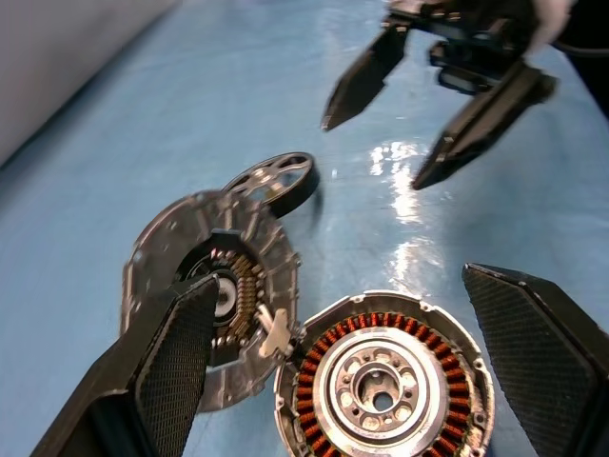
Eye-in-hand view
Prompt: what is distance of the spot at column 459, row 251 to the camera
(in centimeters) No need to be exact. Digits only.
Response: 23

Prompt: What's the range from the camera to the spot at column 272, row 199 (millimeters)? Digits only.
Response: 257

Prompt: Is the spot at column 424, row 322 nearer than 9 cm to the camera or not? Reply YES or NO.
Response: NO

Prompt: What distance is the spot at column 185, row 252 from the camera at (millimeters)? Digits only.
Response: 156

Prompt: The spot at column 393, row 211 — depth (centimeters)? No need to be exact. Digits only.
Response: 26

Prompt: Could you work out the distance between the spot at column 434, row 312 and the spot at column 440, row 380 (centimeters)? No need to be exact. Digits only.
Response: 3

